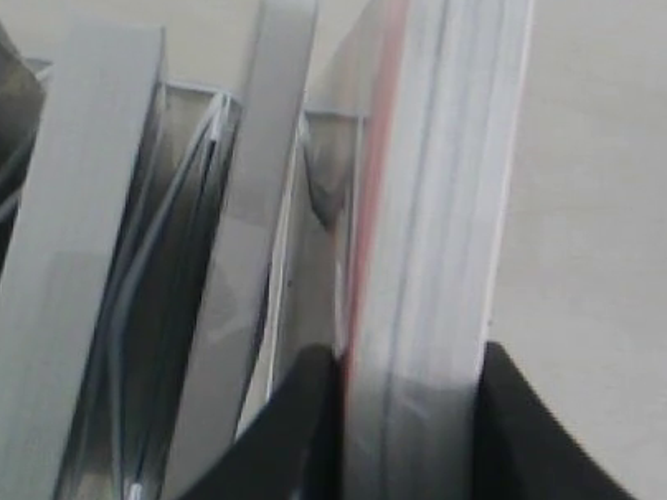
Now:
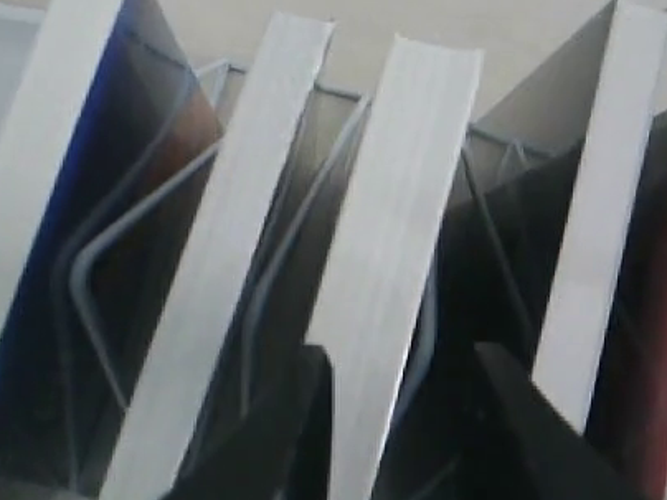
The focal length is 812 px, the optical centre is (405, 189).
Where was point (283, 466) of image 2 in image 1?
on the gripper
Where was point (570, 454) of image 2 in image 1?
on the gripper
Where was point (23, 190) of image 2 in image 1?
out of view
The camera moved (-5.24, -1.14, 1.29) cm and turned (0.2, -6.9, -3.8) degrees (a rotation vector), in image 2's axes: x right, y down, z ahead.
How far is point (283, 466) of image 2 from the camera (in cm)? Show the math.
Match in image 1: it moves with the camera, so can't triangulate
Estimated depth ~ 8.3 cm
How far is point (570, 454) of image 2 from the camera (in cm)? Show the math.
Match in image 1: it moves with the camera, so can't triangulate
Estimated depth ~ 8.8 cm
